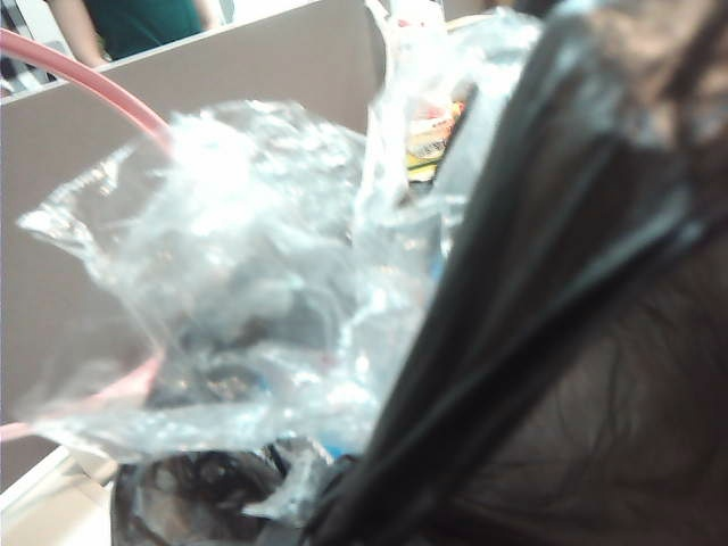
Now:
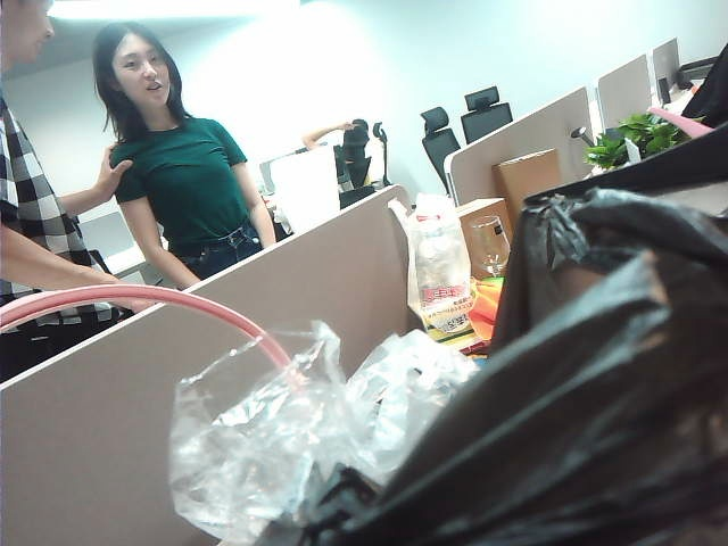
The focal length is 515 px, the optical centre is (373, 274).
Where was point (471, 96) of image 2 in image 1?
out of view
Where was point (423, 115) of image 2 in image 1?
out of view
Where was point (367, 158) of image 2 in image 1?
out of view
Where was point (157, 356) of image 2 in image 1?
[90, 131]
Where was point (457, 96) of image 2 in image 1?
out of view
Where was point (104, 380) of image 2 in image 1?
[25, 148]
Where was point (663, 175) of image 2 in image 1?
moved
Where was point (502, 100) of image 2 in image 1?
out of view
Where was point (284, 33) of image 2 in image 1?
out of view
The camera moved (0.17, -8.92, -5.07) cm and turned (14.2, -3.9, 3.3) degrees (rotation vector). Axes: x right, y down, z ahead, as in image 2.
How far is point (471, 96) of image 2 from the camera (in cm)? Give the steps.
Same point in image 1: out of view, so can't triangulate
Depth by eye ≈ 434.5 cm
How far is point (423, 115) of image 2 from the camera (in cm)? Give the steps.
Same point in image 1: out of view, so can't triangulate
Depth by eye ≈ 327.7 cm
